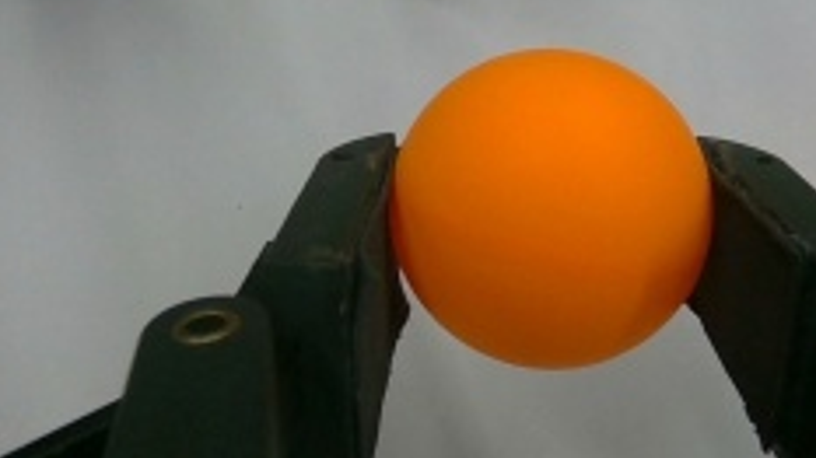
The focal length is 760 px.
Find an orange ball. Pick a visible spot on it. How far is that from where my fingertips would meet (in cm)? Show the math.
Where the fingertips would meet: at (541, 210), depth ≈ 11.2 cm
Orange ball: at (551, 176), depth ≈ 7.2 cm
Forward = object depth - fingertip depth = 7.2 - 11.2 = -4.0 cm
Right of the fingertips ≈ -0.2 cm
Down from the fingertips ≈ -0.6 cm
Straight-line distance = √(forward² + right² + down²) = √((-4.0)² + (-0.2)² + (-0.6)²) = 4.0 cm
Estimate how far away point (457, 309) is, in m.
0.08
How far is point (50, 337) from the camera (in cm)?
14.8
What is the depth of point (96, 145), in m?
0.17
